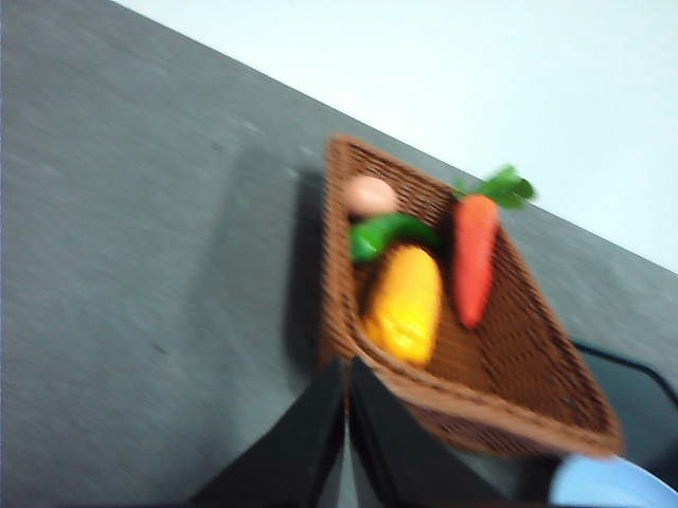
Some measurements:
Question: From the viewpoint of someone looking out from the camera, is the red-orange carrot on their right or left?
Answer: right

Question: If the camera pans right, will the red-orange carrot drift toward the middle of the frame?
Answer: yes

